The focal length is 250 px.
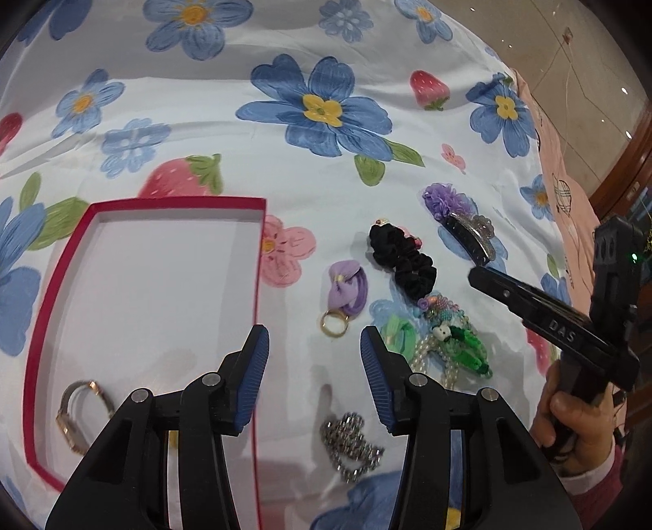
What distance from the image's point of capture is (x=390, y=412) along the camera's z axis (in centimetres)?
6.5

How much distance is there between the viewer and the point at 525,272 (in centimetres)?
34.5

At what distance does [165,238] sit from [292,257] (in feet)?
0.42

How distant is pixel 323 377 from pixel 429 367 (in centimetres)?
10.5

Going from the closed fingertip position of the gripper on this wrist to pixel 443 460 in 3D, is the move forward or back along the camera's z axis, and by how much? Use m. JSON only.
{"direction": "back", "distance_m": 0.089}

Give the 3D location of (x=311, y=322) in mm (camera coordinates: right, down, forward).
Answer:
(-2, 45, 206)

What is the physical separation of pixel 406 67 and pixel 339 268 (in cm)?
50.5

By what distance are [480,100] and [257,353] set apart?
29.21 inches

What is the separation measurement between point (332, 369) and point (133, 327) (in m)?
0.17

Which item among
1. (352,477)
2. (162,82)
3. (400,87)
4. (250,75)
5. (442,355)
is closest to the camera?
(352,477)

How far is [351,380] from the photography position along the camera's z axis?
7.31 inches

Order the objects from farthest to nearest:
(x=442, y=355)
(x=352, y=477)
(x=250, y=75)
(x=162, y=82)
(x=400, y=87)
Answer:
(x=400, y=87)
(x=250, y=75)
(x=162, y=82)
(x=442, y=355)
(x=352, y=477)

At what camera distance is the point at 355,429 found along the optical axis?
0.16m

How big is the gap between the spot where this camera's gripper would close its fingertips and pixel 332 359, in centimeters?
7.4

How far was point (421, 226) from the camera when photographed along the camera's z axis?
1.010 ft

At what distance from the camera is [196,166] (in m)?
0.26

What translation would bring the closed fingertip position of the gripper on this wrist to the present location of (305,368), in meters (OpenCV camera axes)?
(-0.007, 0.042, 0.052)

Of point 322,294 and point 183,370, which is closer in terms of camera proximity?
point 183,370

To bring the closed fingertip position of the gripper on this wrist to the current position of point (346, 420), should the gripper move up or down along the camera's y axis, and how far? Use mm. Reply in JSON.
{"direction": "down", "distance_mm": 80}

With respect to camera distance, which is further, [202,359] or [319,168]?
[319,168]

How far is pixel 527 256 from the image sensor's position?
0.38 m

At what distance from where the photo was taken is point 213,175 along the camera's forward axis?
25.6 cm

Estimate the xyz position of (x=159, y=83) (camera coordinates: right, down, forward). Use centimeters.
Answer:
(-25.2, -30.1, 26.6)

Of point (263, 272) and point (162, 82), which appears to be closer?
point (263, 272)

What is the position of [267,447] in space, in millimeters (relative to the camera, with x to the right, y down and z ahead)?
(-32, 123, 140)

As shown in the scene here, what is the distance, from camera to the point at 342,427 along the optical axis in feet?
0.53

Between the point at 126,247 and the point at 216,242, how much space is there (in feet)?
0.33
